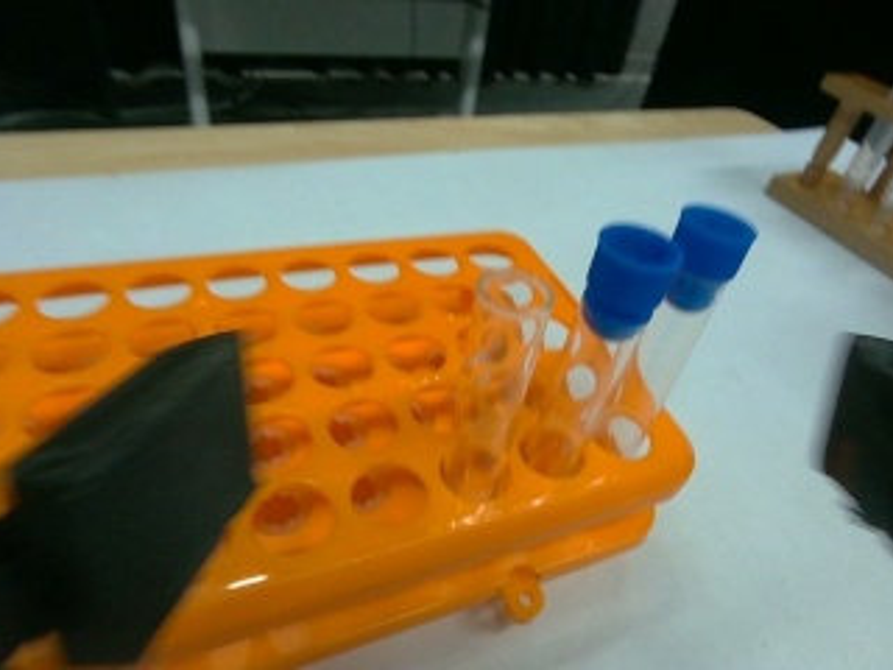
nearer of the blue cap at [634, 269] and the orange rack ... the blue cap
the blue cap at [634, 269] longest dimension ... 2.2 centimeters
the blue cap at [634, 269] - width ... 1.4 centimeters
